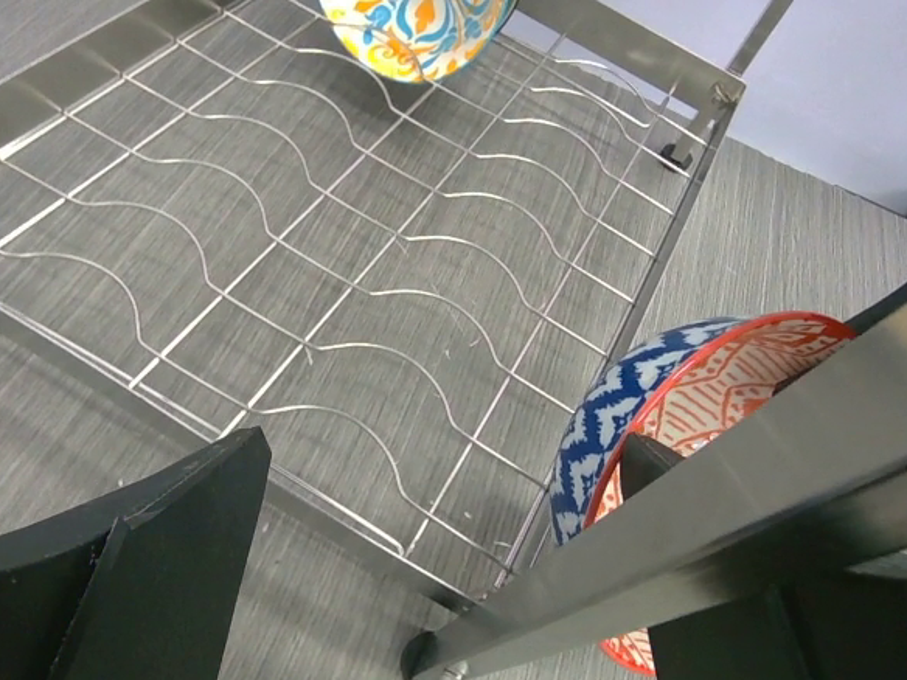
Give the horizontal offset in the image from the fingertips to the red patterned bowl at (730, 376). Give it in inches.
Centering the tool tip on the red patterned bowl at (730, 376) calls for a sideways translation of 3.8 in to the right.
Give the horizontal offset in the image from the fingertips to the yellow patterned bowl at (409, 39). Give it in inches.
Centering the tool tip on the yellow patterned bowl at (409, 39) calls for a sideways translation of 0.8 in to the left.
How much distance separates the camera from the yellow patterned bowl at (409, 39) (inches)?
The estimated depth of the yellow patterned bowl at (409, 39) from the camera is 13.8 in.
What is the forward (approach-axis) distance from the jaw tips to the red patterned bowl at (730, 376) (inches)?
Counting only the direction the gripper points, the red patterned bowl at (730, 376) is ahead of the jaw tips by 1.8 in.
